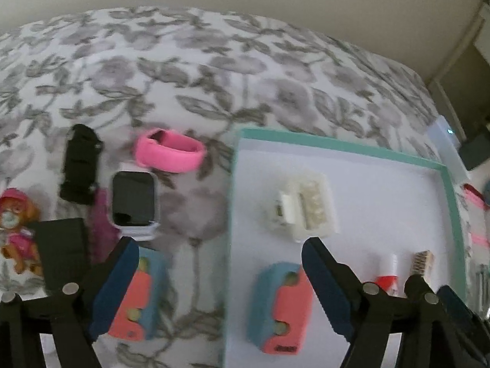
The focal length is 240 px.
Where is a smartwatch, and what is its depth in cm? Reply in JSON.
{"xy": [164, 150], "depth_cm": 16.1}
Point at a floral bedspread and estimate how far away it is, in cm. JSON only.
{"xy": [205, 75], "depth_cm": 25.3}
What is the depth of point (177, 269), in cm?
17.3
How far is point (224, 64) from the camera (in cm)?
27.3
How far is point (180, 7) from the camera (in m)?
0.336
